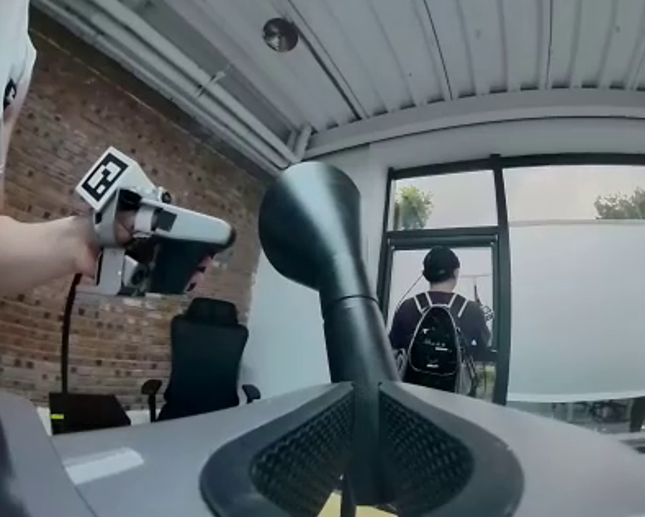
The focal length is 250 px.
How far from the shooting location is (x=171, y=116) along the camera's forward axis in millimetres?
1664

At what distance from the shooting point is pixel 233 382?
1.597 meters

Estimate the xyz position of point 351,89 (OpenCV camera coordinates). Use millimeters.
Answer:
(187, -1347, 1740)

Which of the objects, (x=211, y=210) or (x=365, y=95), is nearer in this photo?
(x=365, y=95)

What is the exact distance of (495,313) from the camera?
1357mm

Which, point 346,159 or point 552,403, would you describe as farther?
point 346,159

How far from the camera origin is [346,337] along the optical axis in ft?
0.505

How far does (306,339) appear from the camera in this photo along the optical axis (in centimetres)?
186.0

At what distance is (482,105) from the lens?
138.8 centimetres

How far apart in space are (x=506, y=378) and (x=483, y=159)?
1.691m

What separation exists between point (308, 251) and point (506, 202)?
1.959 meters

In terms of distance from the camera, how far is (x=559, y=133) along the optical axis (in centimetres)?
119.0

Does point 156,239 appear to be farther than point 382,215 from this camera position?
No

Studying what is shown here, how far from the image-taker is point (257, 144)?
6.604 ft

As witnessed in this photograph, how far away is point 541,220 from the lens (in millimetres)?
1358

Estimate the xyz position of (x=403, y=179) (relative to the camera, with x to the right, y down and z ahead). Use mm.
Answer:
(716, -726, 2094)

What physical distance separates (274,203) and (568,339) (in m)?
1.890

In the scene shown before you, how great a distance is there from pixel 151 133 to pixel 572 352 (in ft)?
10.641

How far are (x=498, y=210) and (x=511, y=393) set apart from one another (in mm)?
1285

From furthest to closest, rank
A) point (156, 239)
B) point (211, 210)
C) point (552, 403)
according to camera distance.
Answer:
1. point (211, 210)
2. point (552, 403)
3. point (156, 239)

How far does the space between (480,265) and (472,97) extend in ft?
4.227

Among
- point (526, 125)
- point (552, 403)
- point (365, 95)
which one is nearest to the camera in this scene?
point (552, 403)

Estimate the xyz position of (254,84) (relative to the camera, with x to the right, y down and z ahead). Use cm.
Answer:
(-60.9, -144.4, 183.6)
